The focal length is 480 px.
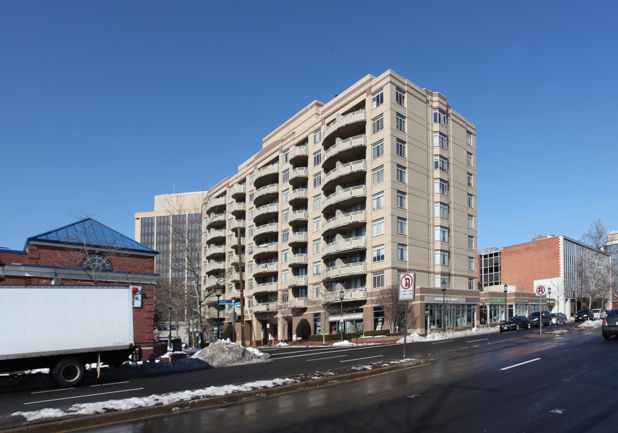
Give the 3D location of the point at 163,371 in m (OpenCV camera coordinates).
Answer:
(-5.98, 6.39, 19.81)

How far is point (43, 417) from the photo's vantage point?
351 inches

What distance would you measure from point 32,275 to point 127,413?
73.3ft

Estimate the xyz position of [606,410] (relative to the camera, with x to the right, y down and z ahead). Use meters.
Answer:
(5.32, 3.46, 8.57)

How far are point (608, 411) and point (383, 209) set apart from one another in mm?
39600

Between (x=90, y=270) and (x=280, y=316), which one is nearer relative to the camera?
(x=90, y=270)

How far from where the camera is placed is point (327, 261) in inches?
2158

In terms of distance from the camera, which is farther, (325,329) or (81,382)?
(325,329)

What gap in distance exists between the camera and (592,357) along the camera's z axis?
16.0 m

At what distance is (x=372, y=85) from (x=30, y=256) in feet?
119

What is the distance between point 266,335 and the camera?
68688 mm

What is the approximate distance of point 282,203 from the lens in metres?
65.9

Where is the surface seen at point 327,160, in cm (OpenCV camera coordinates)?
(206, -635, 5481)

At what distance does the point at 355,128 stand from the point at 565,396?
45.5 metres

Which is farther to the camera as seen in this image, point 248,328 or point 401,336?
point 248,328

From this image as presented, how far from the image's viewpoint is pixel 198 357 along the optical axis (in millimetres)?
21969

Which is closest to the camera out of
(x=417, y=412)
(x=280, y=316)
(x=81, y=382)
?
(x=417, y=412)

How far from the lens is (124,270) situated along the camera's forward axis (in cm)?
3158

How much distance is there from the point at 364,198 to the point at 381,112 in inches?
359

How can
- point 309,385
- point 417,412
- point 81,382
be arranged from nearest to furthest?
1. point 417,412
2. point 309,385
3. point 81,382

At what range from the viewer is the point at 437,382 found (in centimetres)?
1217

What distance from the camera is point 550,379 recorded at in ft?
38.7

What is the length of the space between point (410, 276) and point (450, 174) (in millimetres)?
39952
